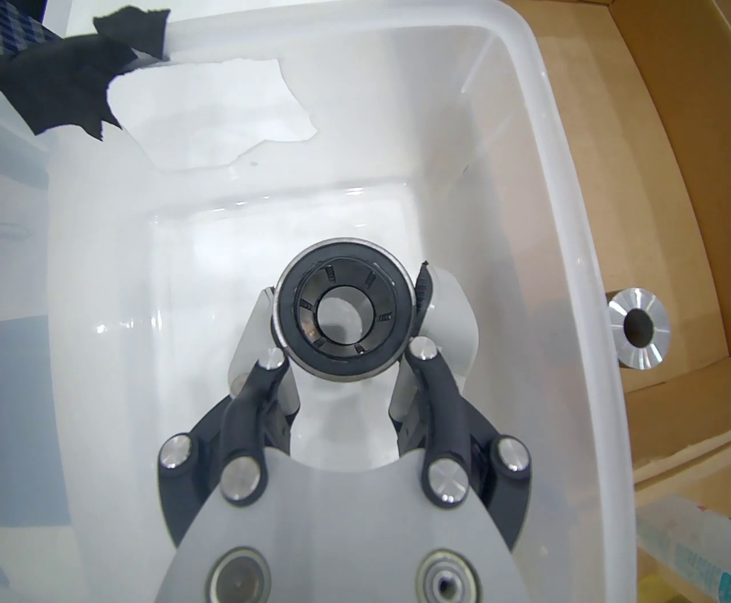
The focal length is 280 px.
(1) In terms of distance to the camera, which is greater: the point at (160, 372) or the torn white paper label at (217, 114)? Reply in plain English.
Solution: Of the two, the point at (160, 372) and the torn white paper label at (217, 114), the farther is the point at (160, 372).
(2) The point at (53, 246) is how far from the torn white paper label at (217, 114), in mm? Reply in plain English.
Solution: A straight line from the torn white paper label at (217, 114) to the point at (53, 246) would be 97 mm long.
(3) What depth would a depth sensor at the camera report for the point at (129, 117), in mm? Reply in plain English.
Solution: The camera depth at the point at (129, 117) is 100 mm.
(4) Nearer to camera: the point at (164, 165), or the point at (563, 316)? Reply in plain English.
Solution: Of the two, the point at (164, 165) and the point at (563, 316), the one nearest the camera is the point at (563, 316).
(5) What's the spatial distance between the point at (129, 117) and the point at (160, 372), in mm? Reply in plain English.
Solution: Going straight from the point at (129, 117) to the point at (160, 372) covers 131 mm.
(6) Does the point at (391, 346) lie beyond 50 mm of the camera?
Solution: Yes.
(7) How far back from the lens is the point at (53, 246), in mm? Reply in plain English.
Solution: The camera sees the point at (53, 246) at a depth of 116 mm.
